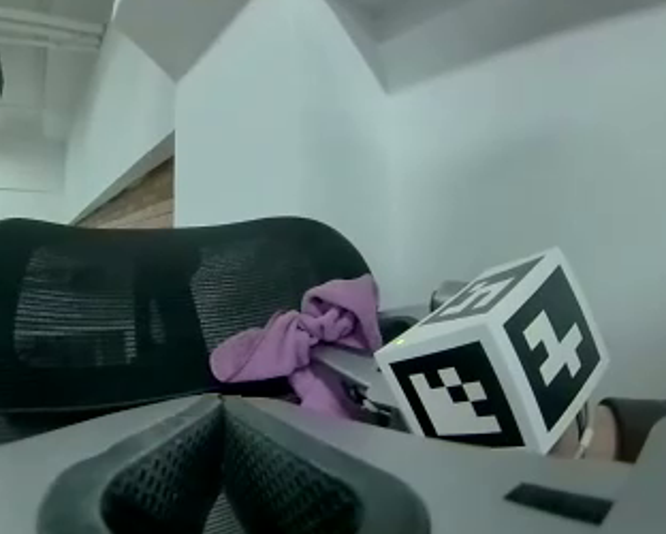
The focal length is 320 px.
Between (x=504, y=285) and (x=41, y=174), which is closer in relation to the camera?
(x=504, y=285)

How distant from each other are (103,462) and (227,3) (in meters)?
0.623

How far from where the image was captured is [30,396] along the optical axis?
0.148 m

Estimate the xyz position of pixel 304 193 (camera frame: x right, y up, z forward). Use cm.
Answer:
(-3.3, 9.0, 39.1)

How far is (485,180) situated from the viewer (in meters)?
0.433

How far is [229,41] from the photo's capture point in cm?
46.2

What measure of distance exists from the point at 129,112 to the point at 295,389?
1.435m

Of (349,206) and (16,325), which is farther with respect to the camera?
(349,206)

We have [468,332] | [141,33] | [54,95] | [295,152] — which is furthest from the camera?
[54,95]

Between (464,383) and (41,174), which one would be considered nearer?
(464,383)

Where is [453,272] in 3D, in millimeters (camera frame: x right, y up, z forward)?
(170, -8, 472)

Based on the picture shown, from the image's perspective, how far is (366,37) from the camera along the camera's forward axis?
0.464 m

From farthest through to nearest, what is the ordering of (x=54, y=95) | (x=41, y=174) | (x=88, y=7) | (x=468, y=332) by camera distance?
(x=41, y=174)
(x=54, y=95)
(x=88, y=7)
(x=468, y=332)

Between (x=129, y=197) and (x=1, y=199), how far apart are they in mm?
3656

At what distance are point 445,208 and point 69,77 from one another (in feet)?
12.830

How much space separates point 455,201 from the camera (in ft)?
1.516

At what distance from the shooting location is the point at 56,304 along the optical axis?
0.173 meters

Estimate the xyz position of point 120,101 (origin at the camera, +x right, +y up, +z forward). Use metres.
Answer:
(-1.001, 0.840, 1.223)

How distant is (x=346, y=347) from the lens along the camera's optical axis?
0.850 feet

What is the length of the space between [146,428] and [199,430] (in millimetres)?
17

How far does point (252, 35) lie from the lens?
42.0 cm

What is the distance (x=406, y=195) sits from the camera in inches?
19.88

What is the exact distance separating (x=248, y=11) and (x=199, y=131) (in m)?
0.245
